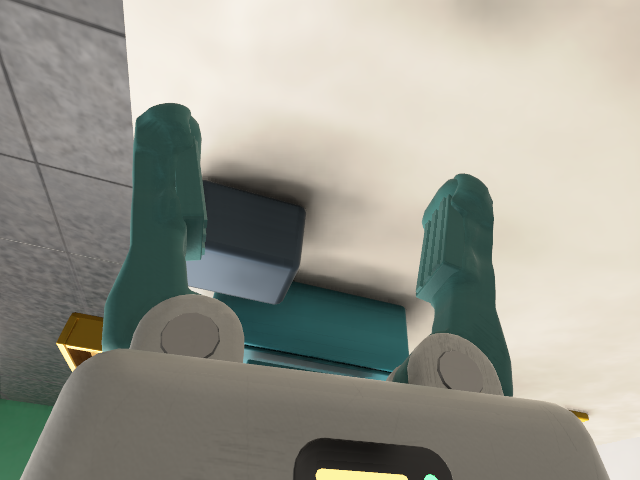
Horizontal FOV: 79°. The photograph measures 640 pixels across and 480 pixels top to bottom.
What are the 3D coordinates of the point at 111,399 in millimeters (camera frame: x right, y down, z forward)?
(-23, 17, 42)

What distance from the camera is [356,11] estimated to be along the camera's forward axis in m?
0.15

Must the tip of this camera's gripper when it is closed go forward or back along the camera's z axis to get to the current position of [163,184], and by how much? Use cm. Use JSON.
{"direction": "back", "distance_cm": 3.3}

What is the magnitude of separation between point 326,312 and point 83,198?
1.59 m

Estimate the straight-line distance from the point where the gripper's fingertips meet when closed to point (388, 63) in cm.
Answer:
8.0

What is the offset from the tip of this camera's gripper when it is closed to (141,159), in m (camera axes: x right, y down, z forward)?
(-0.043, 0.003, -0.029)

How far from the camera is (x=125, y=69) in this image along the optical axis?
1113 millimetres

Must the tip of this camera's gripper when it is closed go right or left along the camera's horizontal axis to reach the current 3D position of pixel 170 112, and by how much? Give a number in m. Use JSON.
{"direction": "left", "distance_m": 0.039}

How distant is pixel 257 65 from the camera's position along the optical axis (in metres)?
0.17

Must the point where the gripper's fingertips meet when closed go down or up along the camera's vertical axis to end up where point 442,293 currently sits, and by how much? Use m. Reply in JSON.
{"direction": "down", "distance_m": 0.036}

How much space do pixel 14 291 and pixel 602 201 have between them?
2.79 metres

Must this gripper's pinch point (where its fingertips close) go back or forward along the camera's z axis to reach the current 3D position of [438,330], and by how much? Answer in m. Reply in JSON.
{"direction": "back", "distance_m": 0.029}

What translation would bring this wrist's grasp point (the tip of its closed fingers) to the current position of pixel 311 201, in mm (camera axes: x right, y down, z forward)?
(-6, -2, 120)

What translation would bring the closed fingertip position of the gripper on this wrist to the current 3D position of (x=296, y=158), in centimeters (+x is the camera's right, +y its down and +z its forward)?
(-1.4, -2.3, 9.5)

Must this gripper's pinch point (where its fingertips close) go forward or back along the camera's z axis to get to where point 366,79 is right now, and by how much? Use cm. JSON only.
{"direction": "forward", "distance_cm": 5.6}

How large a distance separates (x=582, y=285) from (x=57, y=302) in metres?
2.69

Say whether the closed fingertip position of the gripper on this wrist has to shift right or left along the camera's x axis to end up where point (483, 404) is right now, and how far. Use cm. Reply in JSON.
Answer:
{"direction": "right", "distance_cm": 2.2}

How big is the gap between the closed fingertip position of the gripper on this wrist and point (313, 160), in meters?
0.10

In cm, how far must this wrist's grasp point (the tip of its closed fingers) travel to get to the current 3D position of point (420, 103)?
9.0

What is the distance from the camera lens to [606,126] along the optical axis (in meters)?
0.19
